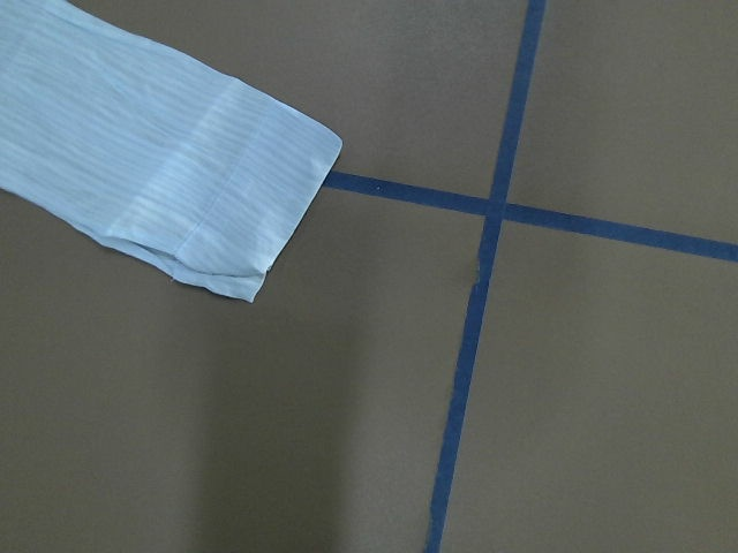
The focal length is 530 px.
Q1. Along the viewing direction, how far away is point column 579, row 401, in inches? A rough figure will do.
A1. The depth is 12 inches.

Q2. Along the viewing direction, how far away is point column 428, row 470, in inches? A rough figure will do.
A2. The depth is 13 inches.

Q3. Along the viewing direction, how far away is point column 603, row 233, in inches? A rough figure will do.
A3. The depth is 12 inches.

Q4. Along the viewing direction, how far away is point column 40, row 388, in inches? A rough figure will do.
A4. The depth is 13 inches.

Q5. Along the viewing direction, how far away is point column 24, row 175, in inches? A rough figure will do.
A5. The depth is 13 inches.

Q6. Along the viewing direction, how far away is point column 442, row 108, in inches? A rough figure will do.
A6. The depth is 13 inches.

